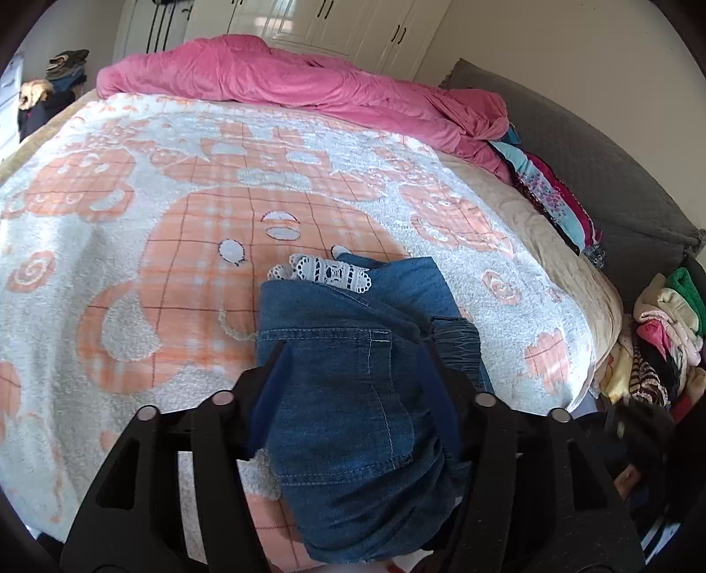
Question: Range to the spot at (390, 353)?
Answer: 16.5 centimetres.

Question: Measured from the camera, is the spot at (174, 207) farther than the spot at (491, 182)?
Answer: No.

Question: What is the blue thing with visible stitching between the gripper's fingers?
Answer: A denim garment

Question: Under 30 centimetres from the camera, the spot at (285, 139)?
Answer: No.

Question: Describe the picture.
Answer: A black two-fingered gripper is at a piece of blue clothing on a bed with a patterned blanket, with bunched-up bedding, a padded headboard, piles of clothes and cupboards around it.

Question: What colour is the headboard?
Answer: The headboard is dark grey.

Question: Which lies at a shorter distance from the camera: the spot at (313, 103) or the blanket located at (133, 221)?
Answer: The blanket located at (133, 221).

